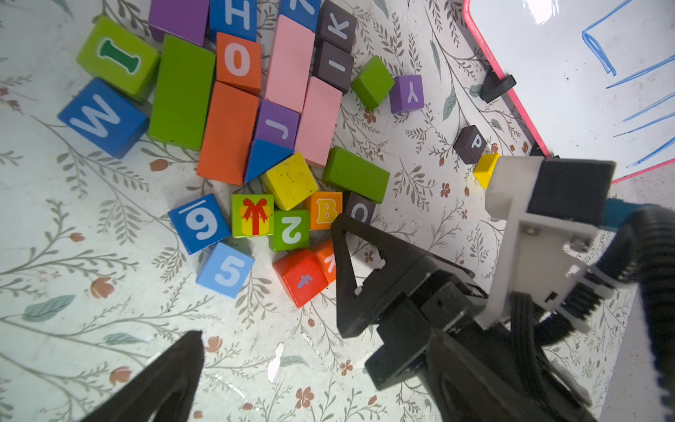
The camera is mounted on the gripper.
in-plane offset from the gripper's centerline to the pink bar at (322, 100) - 0.0 inches to the right / 3.0 inches up
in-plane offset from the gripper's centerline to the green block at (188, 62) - 3.2 inches to the left / 3.9 inches up
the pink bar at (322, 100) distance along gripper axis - 5.6 inches
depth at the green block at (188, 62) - 5.8 inches
